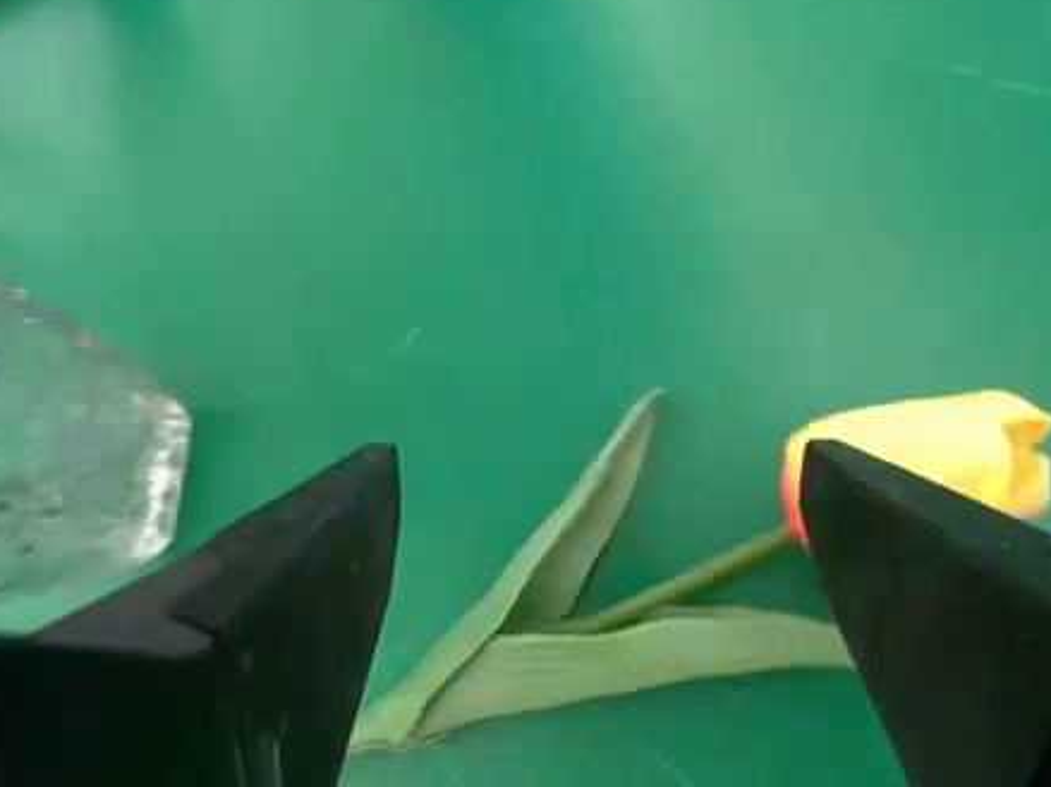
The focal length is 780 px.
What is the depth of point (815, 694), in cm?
15.5
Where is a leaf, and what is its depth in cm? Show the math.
Position in the image: (535, 592)
Edges: (506, 568), (562, 617)
Apparent size = √((562 − 506)² + (617 − 568)²) = 74 px
True size ≈ 1.7 cm
Depth = focal length × true size ÷ apparent size = 780 × 1.7 ÷ 74 = 17.9 cm
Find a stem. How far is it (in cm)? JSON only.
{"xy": [717, 570], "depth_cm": 16.8}
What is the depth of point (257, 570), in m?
0.07
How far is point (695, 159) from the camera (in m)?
0.21
